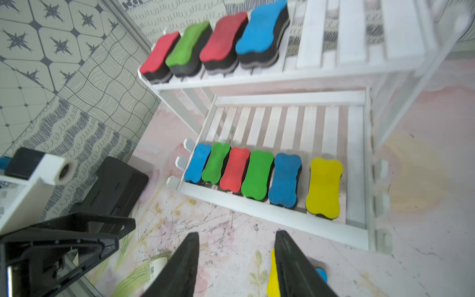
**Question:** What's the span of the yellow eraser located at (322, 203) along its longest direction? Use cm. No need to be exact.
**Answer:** roughly 7 centimeters

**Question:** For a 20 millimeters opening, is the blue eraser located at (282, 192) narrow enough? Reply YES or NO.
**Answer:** NO

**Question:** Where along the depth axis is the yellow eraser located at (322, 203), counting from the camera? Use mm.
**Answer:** roughly 203 millimeters

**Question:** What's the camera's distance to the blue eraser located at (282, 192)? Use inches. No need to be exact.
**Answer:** roughly 9 inches

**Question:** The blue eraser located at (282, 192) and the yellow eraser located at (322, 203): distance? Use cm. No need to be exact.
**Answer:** roughly 5 centimeters

